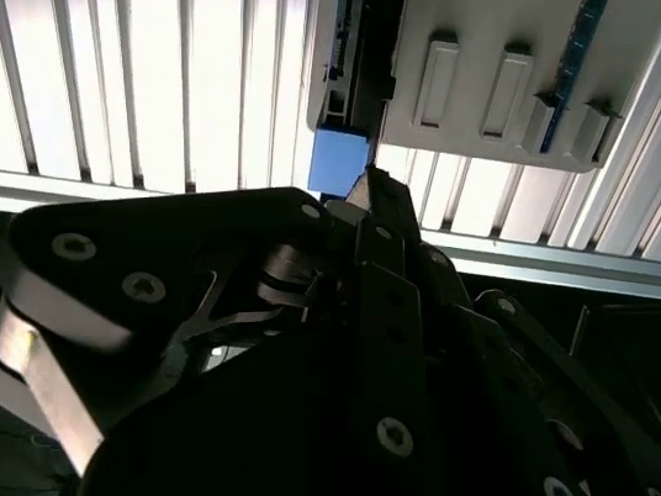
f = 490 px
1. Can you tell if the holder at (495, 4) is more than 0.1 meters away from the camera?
yes
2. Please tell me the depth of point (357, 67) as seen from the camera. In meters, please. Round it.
0.17 meters
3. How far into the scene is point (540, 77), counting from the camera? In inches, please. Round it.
12 inches
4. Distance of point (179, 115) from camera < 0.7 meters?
yes
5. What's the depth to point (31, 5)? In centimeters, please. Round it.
30 centimeters
